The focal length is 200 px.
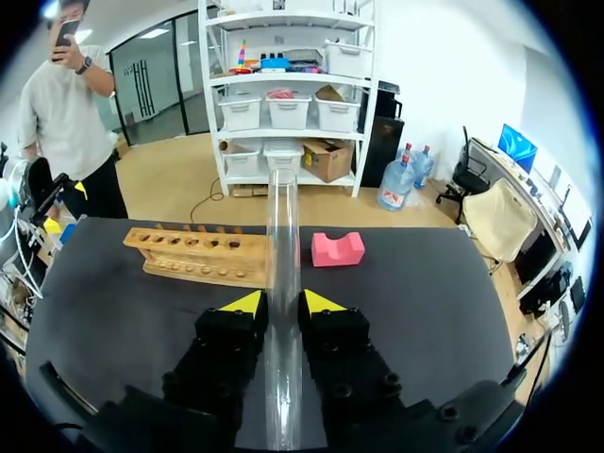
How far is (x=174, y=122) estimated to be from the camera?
2.82 m

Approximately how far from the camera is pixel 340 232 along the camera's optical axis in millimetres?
381

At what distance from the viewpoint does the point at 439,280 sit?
29.0 cm

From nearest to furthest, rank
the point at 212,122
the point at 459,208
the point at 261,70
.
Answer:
the point at 261,70
the point at 212,122
the point at 459,208

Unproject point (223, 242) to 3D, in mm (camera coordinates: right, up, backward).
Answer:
(-86, -29, -250)

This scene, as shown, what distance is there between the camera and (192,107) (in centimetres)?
269.2

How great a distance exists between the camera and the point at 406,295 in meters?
0.28

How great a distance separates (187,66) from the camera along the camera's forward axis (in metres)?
2.15

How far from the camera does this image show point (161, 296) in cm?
26.6

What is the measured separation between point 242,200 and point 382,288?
151.3 centimetres

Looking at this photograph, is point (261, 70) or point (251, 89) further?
point (251, 89)

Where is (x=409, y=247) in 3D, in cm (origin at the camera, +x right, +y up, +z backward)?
(24.4, -5.7, -35.2)

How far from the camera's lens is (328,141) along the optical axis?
4.994 ft

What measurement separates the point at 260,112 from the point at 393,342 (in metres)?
1.55

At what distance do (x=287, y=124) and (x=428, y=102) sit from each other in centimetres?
155.0

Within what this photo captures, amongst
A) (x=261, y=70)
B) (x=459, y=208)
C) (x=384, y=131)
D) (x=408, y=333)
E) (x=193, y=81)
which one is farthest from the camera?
(x=193, y=81)

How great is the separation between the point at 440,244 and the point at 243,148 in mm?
1509

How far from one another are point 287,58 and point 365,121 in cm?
70.8

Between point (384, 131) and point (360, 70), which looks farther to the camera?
point (384, 131)

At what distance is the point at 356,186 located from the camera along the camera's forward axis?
1.63 m

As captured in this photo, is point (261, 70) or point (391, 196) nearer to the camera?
point (261, 70)

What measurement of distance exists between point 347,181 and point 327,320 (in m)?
1.65

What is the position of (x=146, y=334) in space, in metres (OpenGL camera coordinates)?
(-0.222, -0.179, -0.212)
